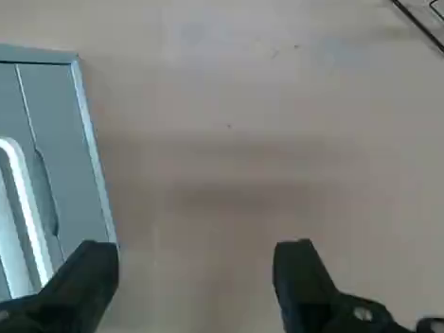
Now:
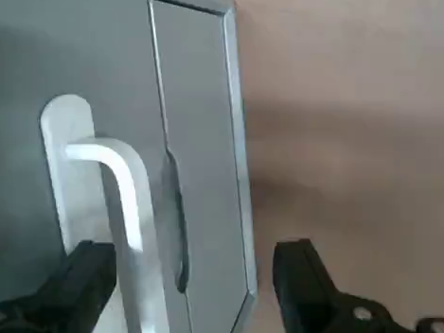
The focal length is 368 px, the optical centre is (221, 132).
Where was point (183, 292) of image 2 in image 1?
[55, 236]
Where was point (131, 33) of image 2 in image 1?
[6, 84]
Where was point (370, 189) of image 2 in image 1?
[181, 166]
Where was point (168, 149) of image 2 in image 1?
[36, 149]
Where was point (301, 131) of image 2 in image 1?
[133, 134]
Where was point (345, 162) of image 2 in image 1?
[163, 151]
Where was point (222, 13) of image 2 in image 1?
[69, 63]
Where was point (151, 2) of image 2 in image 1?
[17, 65]
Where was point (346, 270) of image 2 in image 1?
[175, 222]
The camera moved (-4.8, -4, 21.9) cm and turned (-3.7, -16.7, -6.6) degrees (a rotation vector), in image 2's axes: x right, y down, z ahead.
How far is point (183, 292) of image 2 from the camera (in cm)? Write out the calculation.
Match in image 1: (55, 236)
Lens distortion: small
Corrected for the turn = (55, 236) rotated by (3.7, 16.7, 6.6) degrees = (165, 191)
Shift in y = 191 - 292 = -101 px
Pixels from centre = 191 - 132 = 59 px
Depth = (focal length * move down - pixels from centre * move ahead) / shift = (368 * (-4) - 59 * 21.9) / (-101) = (-1472 - 1292.1) / (-101) = -2764.1 / (-101) = 27.4 cm
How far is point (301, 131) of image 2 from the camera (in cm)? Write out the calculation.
Match in image 1: (133, 134)
Lens distortion: small
Corrected for the turn = (133, 134) rotated by (3.7, 16.7, 6.6) degrees = (243, 107)
Shift in x = 243 - 301 = -58 px
Pixels from centre = 243 - 221 = 22 px
Depth = (focal length * move right - pixels from centre * move ahead) / shift = (368 * (-4.8) - 22 * 21.9) / (-58) = (-1766.4 - 481.8) / (-58) = -2248.2 / (-58) = 38.8 cm
